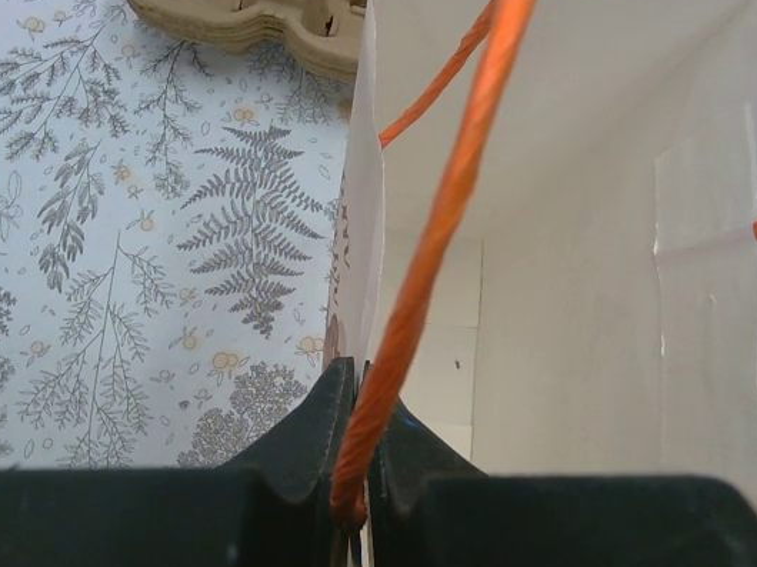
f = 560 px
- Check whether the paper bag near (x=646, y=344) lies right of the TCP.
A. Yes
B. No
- A. Yes
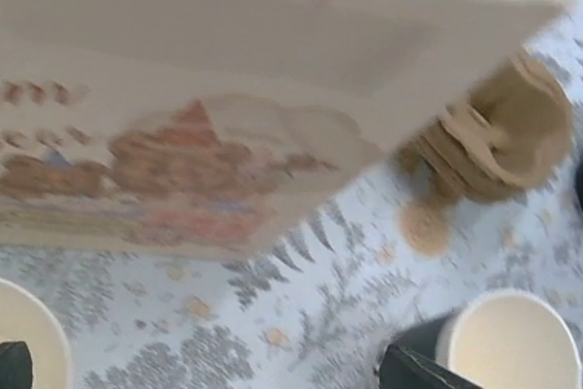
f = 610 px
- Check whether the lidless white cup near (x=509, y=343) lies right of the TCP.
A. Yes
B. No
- A. Yes
